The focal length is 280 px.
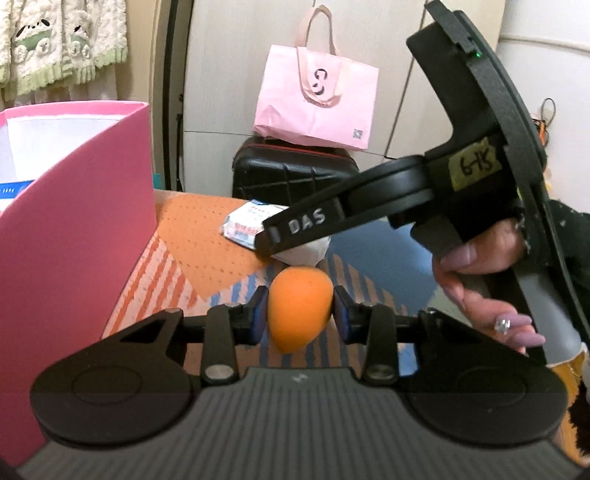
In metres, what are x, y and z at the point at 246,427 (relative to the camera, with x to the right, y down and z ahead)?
(-0.010, 0.038, 0.042)

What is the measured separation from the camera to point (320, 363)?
0.157m

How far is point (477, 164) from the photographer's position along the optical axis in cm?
8.7

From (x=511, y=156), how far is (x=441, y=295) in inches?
7.30

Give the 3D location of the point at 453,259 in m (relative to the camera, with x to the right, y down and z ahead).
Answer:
(0.069, 0.014, 0.108)

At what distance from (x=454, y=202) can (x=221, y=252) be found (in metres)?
0.176

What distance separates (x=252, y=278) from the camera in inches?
8.01

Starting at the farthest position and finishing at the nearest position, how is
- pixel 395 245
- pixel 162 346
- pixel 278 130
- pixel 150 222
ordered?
pixel 278 130
pixel 395 245
pixel 150 222
pixel 162 346

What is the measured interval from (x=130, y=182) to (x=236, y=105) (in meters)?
0.726

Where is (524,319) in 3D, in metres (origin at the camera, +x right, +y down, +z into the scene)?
(0.109, 0.044, 0.093)

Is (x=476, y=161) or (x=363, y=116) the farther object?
(x=363, y=116)

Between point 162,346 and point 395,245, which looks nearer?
point 162,346

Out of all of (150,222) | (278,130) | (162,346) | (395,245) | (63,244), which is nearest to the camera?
(162,346)

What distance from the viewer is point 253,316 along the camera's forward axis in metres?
0.108

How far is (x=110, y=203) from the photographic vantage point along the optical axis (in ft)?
0.450

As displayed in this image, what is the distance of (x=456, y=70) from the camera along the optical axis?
85 mm

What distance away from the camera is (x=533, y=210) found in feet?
0.224

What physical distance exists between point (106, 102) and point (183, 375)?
0.660ft

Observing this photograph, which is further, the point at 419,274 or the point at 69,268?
the point at 419,274

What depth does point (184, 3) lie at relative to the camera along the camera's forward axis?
71.8 cm

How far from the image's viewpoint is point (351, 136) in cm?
71.9

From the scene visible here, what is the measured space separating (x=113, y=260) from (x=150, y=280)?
0.122 feet

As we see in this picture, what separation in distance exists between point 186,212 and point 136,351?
203mm
